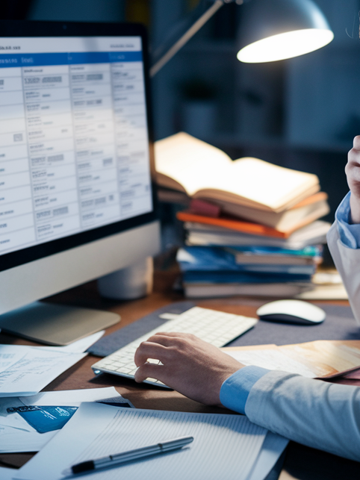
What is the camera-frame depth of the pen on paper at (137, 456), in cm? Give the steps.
Edges: (70, 469), (193, 440)
True span parallel to the image plane ≈ 15.0 cm
Apparent span = √((193 - 70)² + (469 - 440)²) = 126 px
Focal length ≈ 670 px
Depth = focal length × true span / apparent span = 670 × 15.0 / 126 = 79.8 cm
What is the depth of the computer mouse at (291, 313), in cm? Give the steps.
Edges: (257, 308), (325, 317)
True span parallel to the image plane ≈ 13.3 cm
Apparent span = √((325 - 257)² + (317 - 308)²) = 69 px
Depth = focal length × true span / apparent span = 670 × 13.3 / 69 = 129.1 cm
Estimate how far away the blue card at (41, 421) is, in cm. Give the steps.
Edges: (6, 408), (77, 408)
True span parallel to the image plane ≈ 9.7 cm
Apparent span = 77 - 6 = 71 px
Depth = focal length × true span / apparent span = 670 × 9.7 / 71 = 91.5 cm
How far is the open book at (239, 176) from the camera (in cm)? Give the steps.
Edges: (155, 142), (313, 192)
True span parallel to the image plane ≈ 40.1 cm
Apparent span = √((313 - 155)² + (192 - 142)²) = 166 px
Depth = focal length × true span / apparent span = 670 × 40.1 / 166 = 161.8 cm
